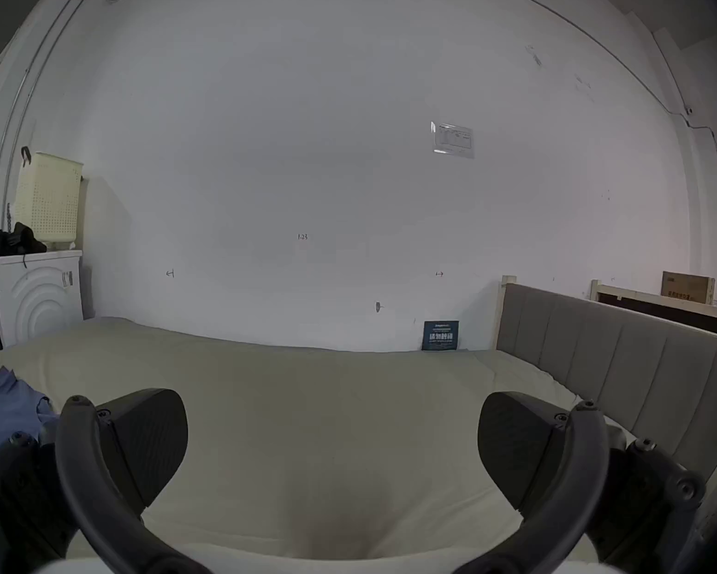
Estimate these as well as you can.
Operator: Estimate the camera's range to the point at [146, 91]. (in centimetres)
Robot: I'd say 83.1 cm.
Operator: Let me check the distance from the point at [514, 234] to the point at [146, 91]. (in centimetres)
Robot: About 214.0 cm, straight-line.
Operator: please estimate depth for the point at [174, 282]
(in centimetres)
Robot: I'd estimate 102.9 cm.
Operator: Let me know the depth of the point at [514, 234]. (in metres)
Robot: About 1.163 m.
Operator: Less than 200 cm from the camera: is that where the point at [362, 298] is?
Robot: yes
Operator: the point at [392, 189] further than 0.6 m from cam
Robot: yes
